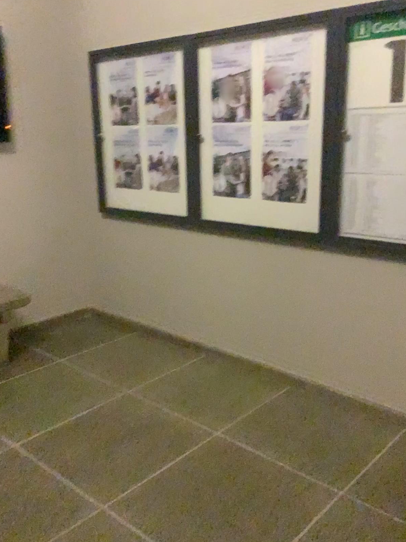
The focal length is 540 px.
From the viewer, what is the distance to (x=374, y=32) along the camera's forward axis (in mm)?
2423

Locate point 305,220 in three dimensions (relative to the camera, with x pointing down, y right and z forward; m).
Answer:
(-0.27, 0.56, 2.92)

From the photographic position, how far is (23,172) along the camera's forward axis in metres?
3.81

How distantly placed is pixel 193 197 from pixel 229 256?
1.49 ft

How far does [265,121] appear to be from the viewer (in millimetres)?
2967

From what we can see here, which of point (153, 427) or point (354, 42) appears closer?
point (354, 42)

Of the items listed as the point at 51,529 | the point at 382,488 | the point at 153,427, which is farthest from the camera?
the point at 153,427

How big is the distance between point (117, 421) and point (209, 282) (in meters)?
1.13

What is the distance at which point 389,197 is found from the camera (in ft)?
8.34

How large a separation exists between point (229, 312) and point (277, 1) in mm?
1811

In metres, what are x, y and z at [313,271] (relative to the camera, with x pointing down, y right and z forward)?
(0.00, 0.61, 2.95)

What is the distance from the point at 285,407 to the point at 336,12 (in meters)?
1.98

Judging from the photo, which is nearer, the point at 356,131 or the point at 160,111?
the point at 356,131

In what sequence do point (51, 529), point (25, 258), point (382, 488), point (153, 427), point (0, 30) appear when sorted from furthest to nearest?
point (25, 258) → point (0, 30) → point (153, 427) → point (382, 488) → point (51, 529)

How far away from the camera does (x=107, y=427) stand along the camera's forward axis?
8.88ft

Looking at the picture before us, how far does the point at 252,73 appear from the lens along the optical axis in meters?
2.95

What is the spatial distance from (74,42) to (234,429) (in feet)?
9.57

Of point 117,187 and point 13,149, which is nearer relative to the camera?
point 13,149

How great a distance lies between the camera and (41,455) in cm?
249

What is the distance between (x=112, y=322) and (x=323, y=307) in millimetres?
1803

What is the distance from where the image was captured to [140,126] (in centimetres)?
367

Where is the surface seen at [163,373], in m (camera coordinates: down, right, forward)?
(0.61, -0.24, 3.26)

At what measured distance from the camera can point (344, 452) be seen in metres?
2.46
